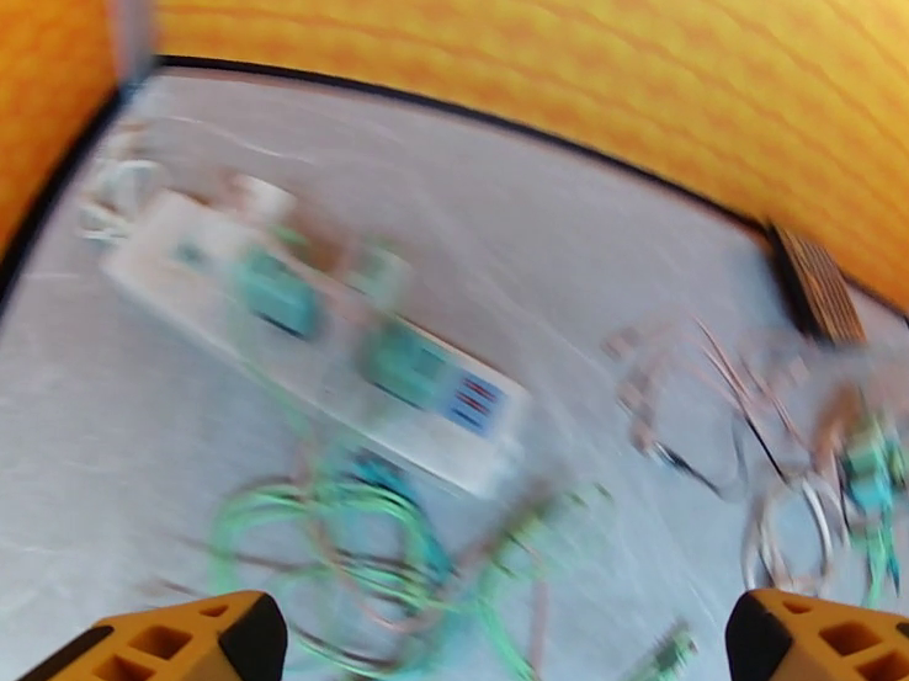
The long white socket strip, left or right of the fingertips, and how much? left 7.7in
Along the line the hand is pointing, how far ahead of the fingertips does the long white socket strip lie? 8.4in
